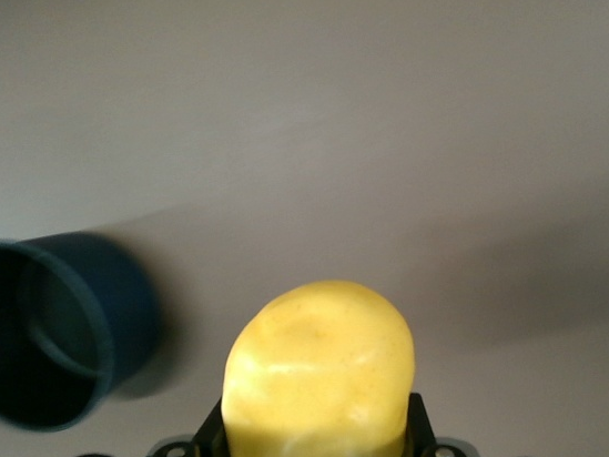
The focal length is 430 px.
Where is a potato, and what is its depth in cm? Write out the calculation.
Pixel: (320, 371)
Edges: (222, 400), (407, 400)
Size in pixels = 407 - 222 = 185 px
Physical size ~ 5.9 cm
Depth = focal length * physical size / size in pixels = 430 * 5.9 / 185 = 13.7 cm
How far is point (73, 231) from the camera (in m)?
0.426
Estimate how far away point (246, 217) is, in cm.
39.1
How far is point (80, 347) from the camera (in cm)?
44.8
